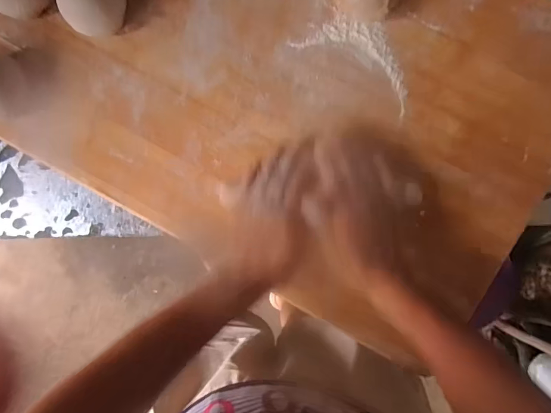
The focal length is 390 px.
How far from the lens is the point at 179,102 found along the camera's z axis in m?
0.436

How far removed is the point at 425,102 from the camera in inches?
16.72

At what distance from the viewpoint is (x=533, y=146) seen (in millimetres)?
425

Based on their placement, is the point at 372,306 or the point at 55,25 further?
the point at 55,25

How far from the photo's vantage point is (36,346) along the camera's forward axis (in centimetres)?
129.3

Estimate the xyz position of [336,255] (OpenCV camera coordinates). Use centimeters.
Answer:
(5.7, 4.6, 37.9)

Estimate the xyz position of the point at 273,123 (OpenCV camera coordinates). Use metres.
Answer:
(-0.003, -0.091, 0.430)

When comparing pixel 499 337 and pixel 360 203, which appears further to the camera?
pixel 499 337

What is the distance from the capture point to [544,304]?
1.160m

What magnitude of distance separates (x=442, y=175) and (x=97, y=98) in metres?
0.391

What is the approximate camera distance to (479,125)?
1.399 feet

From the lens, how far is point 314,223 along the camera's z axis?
1.236 feet

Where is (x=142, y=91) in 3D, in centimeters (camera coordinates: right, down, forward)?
(-15.2, -13.1, 43.7)

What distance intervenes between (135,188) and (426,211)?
318 millimetres

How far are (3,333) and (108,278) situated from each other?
42.8 cm

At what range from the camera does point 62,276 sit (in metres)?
1.299

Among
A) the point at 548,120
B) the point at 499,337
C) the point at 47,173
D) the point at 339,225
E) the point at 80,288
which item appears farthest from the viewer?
the point at 80,288

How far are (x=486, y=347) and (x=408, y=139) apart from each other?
0.206m

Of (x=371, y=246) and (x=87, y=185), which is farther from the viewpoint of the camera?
(x=87, y=185)

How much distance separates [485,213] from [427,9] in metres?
0.223

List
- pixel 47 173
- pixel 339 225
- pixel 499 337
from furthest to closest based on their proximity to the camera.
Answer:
pixel 499 337 → pixel 47 173 → pixel 339 225

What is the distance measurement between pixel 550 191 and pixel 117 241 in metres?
1.181

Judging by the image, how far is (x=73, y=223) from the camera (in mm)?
477
